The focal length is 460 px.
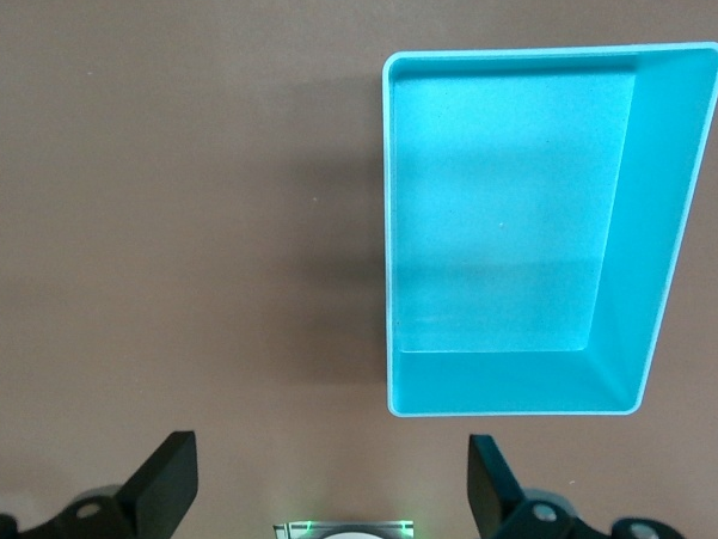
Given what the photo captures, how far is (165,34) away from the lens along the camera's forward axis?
419 mm

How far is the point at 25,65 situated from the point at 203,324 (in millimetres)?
300

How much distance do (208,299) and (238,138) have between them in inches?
7.10

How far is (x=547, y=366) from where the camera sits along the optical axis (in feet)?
1.634

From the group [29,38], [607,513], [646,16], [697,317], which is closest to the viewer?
[646,16]

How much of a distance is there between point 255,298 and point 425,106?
0.267 metres

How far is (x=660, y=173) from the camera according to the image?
0.386 meters

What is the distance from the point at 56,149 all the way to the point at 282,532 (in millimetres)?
561

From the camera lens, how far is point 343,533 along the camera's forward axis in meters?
0.633

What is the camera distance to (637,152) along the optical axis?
41.5cm

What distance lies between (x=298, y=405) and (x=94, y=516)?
474mm

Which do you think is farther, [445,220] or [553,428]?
[553,428]

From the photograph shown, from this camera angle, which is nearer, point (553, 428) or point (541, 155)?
point (541, 155)

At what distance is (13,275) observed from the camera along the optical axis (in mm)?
515

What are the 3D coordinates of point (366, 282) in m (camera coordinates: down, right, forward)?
(0.014, 0.008, 0.500)

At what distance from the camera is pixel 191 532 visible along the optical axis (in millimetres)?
657

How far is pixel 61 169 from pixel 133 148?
0.262ft

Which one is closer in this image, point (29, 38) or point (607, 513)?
point (29, 38)

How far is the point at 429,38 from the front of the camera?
411 mm

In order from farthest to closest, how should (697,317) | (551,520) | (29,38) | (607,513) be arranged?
(607,513) → (697,317) → (29,38) → (551,520)

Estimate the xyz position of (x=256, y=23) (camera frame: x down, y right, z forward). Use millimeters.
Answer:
(-218, -91, 412)

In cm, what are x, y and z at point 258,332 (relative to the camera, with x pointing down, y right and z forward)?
(7.2, -11.4, 52.8)

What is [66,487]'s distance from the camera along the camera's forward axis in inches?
24.92
